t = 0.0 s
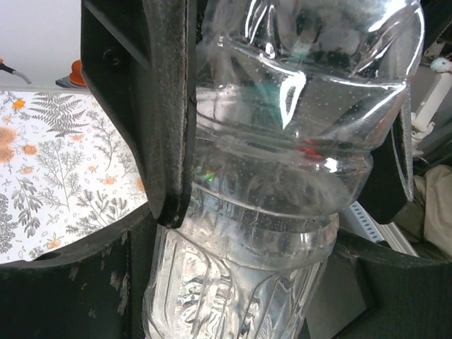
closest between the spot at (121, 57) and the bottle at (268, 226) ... bottle at (268, 226)
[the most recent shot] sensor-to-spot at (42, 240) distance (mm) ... 405
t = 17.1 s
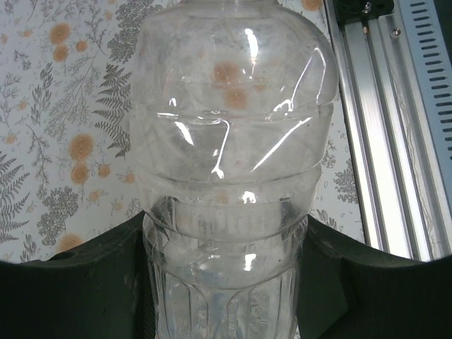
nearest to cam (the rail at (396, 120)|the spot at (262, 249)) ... spot at (262, 249)
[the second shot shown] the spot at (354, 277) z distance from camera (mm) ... 62
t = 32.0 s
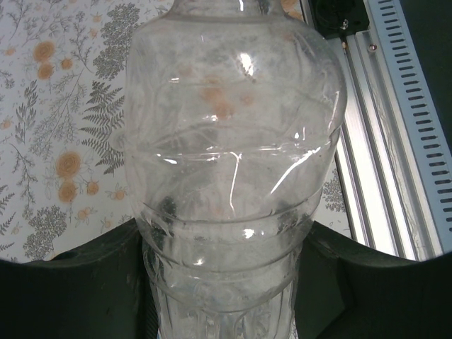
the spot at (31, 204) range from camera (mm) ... 396
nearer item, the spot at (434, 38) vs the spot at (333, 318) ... spot at (333, 318)
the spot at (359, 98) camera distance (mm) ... 367
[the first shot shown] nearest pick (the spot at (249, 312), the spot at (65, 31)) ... spot at (249, 312)
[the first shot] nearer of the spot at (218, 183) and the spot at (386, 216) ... spot at (218, 183)
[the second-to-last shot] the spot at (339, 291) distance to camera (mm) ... 71
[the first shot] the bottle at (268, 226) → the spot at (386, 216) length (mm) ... 45
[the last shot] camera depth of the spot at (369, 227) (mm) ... 327
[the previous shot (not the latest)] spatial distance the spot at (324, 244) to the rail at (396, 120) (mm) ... 318
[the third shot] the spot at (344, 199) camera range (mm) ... 339
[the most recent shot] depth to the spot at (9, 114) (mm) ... 441
